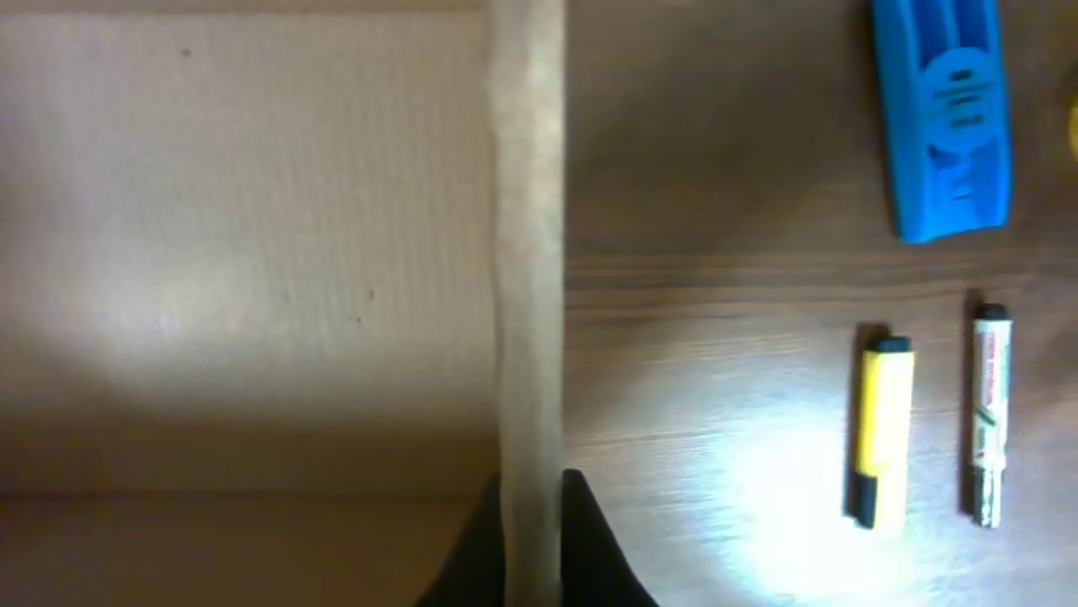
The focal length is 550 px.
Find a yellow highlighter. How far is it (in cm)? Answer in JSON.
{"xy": [880, 429], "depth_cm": 31.7}
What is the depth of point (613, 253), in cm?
30.1
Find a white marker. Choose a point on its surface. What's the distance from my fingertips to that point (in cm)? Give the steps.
Where the fingertips would meet: pixel (534, 498), depth: about 9.5 cm
White marker: pixel (989, 413), depth: about 32.6 cm
Forward = object depth - fingertip depth = 32.6 - 9.5 = 23.1 cm
Right of the fingertips: about 27.2 cm
Down from the fingertips: about 3.2 cm
Total distance = sqrt(forward^2 + right^2 + down^2) = sqrt(23.1^2 + 27.2^2 + 3.2^2) = 35.8 cm
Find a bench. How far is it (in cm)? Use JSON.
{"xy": [708, 371], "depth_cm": 31.4}
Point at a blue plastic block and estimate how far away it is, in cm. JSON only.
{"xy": [947, 108], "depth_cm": 28.7}
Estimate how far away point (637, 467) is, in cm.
31.5
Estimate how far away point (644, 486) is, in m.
0.32
